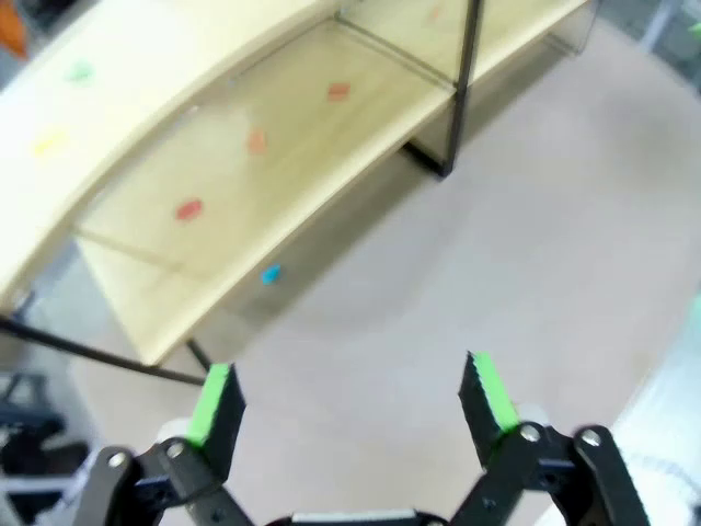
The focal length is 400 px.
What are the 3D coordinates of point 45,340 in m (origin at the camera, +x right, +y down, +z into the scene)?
(-0.193, 0.045, 0.196)

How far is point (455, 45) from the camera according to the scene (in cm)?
39.4

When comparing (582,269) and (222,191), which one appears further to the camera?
(582,269)

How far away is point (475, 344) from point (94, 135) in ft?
1.410

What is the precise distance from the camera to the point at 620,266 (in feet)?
1.495

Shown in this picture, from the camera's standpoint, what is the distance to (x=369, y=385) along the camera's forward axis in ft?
1.477

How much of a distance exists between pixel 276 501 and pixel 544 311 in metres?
0.401

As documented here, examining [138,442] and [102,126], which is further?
[138,442]

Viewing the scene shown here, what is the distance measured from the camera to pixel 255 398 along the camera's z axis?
1.503 feet

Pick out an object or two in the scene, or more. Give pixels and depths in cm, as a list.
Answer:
- shelves (275, 164): 36.4 cm

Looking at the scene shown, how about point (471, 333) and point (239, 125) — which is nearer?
point (239, 125)

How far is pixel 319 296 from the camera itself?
0.491 m

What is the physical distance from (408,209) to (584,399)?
0.334m

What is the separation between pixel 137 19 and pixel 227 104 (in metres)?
0.200

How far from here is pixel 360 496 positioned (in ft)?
1.334

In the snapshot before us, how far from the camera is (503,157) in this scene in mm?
524

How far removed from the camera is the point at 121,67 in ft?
0.605

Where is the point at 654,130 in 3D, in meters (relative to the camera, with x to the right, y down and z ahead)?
(0.528, -0.239, 0.515)
